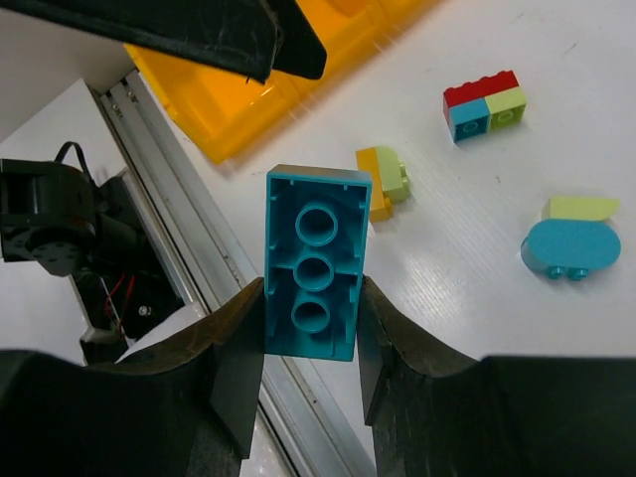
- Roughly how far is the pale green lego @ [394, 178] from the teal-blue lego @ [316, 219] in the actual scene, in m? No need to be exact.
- About 0.24m, straight-line.
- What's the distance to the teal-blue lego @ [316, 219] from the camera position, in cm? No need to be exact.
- Looks like 13cm.
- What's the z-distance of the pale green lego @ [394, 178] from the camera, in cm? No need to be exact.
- The camera is 35cm from the pale green lego @ [394, 178].
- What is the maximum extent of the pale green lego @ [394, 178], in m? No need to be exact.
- My estimate is 0.05m.
